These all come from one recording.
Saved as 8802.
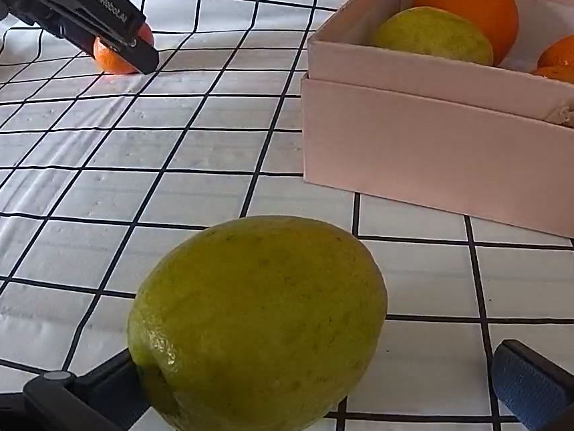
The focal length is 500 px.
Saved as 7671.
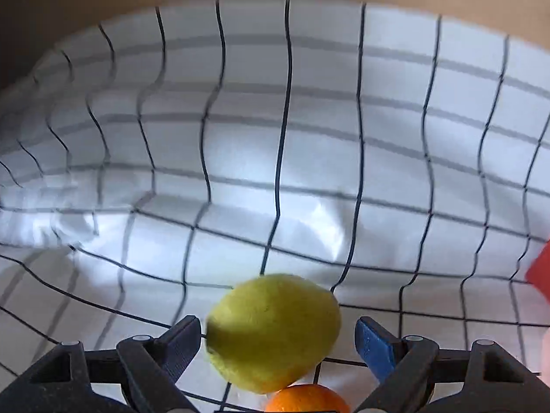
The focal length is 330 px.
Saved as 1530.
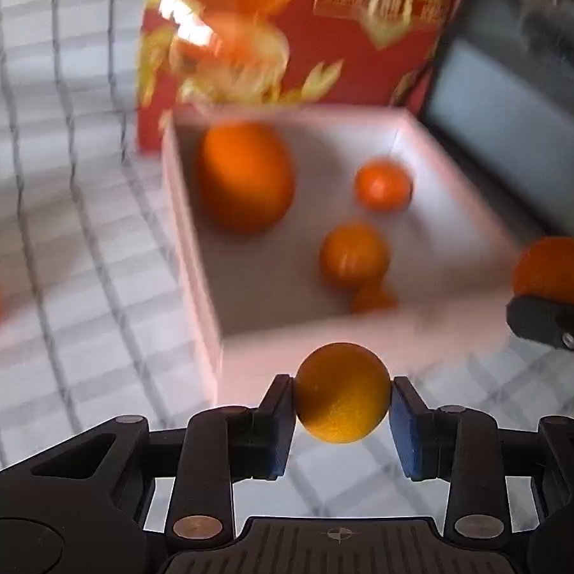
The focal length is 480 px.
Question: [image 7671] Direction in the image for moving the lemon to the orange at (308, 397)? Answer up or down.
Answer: Down.

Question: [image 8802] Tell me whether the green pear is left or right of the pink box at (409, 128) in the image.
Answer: Left.

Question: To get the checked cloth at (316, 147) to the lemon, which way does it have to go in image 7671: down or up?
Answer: Down.

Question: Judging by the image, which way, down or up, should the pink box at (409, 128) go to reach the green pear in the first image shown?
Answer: Down.

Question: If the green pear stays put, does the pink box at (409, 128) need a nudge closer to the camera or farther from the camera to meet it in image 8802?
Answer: Closer.

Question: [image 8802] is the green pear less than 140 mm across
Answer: Yes.

